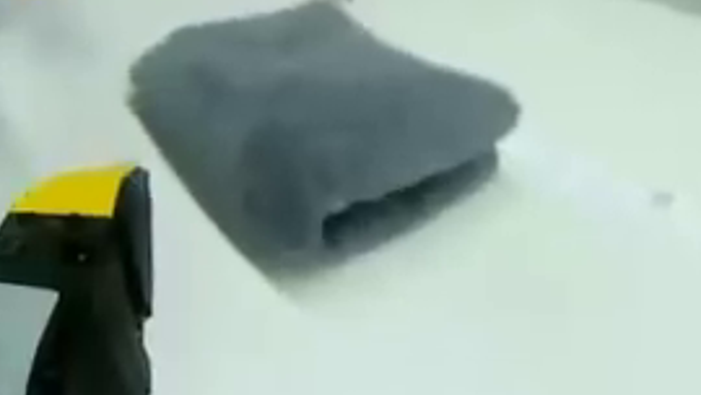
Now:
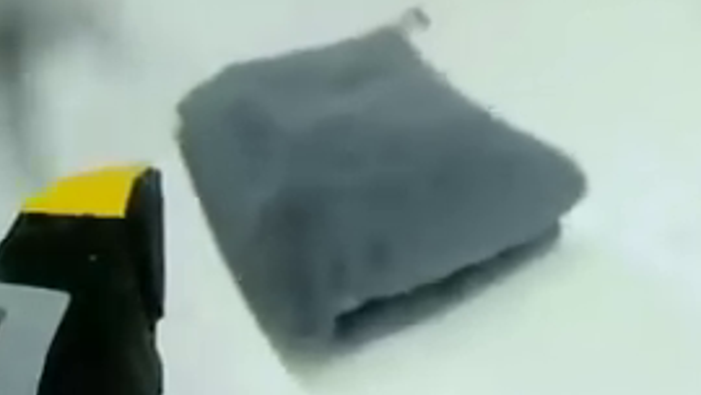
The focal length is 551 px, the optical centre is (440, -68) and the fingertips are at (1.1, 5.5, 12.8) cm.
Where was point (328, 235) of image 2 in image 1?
[308, 147]
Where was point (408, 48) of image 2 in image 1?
[341, 14]
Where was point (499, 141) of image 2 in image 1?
[442, 80]
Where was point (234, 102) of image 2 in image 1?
[188, 64]
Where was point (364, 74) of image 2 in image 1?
[305, 37]
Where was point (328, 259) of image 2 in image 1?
[312, 165]
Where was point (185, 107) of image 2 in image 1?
[137, 73]
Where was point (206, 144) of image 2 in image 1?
[164, 102]
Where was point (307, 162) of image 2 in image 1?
[269, 106]
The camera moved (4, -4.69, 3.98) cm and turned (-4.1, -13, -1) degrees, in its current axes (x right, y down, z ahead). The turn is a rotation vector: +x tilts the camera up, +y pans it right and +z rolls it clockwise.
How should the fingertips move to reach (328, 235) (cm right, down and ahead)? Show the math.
Match in image 1: (308, 147)
Lens distortion: too large to triangulate
Depth by eye ≈ 20.6 cm
Right of the camera ≈ -4.8 cm
Down from the camera ≈ 12.9 cm
Offset = (right, down, depth) − fingertips = (-4.8, 12.9, 20.6) − (1.1, 5.5, 12.8) = (-5.9, 7.4, 7.8) cm
Between the fingers? no
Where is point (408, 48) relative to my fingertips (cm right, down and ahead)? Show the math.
Match in image 1: (341, 14)
Lens distortion: small
Corrected for the turn = (341, 14) rotated by (4.1, 13, 1) degrees = (466, -28)
Shift in y = -28 − 48 = -76 px
Pixels from centre = -28 − (-68) = 40 px
Depth = (focal length × move down − pixels from centre × move ahead) / shift = (551 × (-4.69) − 40 × 3.98) / (-76) = (-2584.19 − 159.2) / (-76) = -2743.39 / (-76) = 36.1 cm
Right of the camera = (x − centre x) × depth / focal length = (408 − 440) × 36.1 / 551 = -2.1 cm
Down from the camera = (y − centre y) × depth / focal length = (48 − (-68)) × 36.1 / 551 = 7.6 cm
Offset = (right, down, depth) − fingertips = (-2.1, 7.6, 36.1) − (1.1, 5.5, 12.8) = (-3.2, 2.1, 23.3) cm
Between the fingers? no
